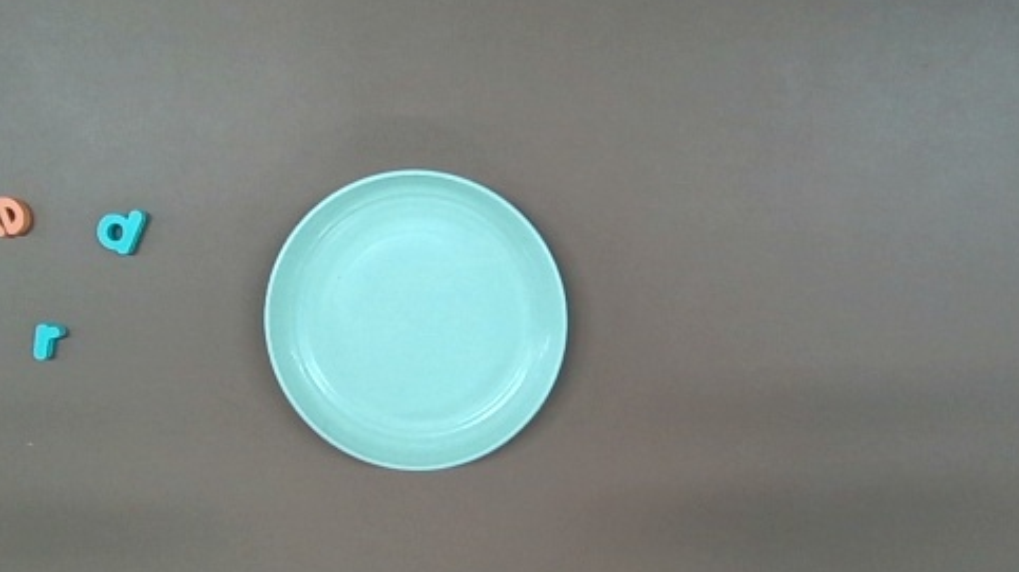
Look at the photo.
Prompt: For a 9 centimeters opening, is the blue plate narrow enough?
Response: no

